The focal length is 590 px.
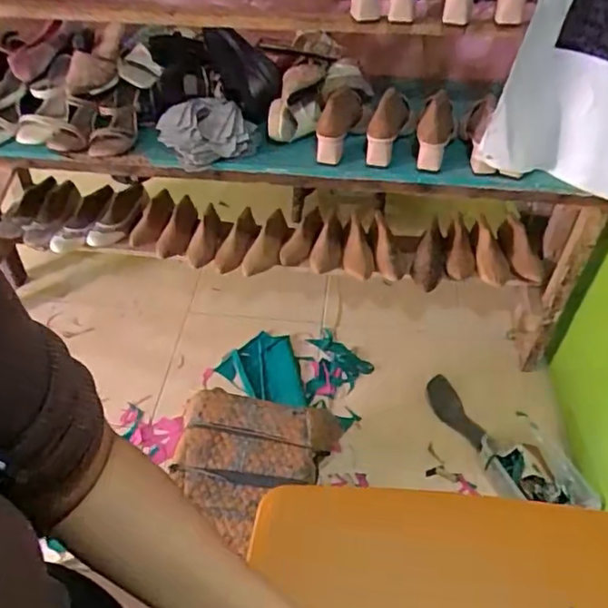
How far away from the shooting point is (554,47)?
1010 millimetres

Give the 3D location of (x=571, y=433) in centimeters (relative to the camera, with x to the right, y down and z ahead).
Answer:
(72.4, 35.0, 159.5)

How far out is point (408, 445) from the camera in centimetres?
141.9

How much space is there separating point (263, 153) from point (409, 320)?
0.70 metres

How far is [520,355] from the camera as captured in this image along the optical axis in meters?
1.61

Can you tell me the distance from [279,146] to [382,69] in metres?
0.48

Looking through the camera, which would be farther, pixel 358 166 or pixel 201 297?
pixel 201 297

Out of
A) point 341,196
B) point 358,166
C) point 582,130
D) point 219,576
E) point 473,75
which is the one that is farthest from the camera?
point 341,196

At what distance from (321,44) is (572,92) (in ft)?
1.66

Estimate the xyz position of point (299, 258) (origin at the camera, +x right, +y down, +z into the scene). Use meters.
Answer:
(-0.013, -0.118, 1.511)

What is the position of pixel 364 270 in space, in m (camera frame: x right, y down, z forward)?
(0.153, -0.084, 1.493)

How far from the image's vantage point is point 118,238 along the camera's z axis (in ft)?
5.05

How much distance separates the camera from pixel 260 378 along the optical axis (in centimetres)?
155.2

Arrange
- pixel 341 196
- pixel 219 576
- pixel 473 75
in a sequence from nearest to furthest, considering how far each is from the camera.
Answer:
pixel 219 576
pixel 473 75
pixel 341 196

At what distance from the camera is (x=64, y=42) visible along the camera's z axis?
4.219 ft

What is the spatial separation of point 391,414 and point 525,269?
1.678 feet

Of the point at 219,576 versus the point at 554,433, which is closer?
the point at 219,576

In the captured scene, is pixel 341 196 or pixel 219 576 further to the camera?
pixel 341 196

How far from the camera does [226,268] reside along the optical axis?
4.952ft

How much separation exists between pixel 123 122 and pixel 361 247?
63.8cm

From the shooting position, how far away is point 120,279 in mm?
1756

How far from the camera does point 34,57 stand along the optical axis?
1262 millimetres

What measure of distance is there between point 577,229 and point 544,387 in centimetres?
52.9
